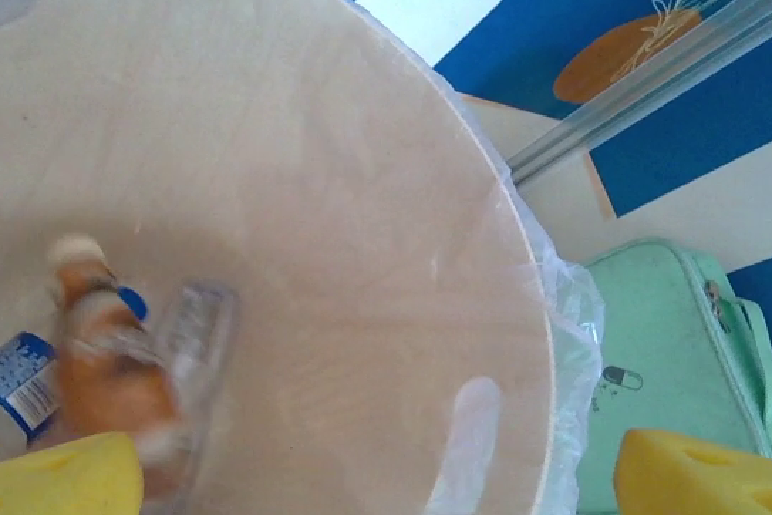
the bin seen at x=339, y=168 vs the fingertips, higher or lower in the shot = Higher
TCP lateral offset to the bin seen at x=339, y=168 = Left by 1.8 cm
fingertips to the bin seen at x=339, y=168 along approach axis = 21.3 cm
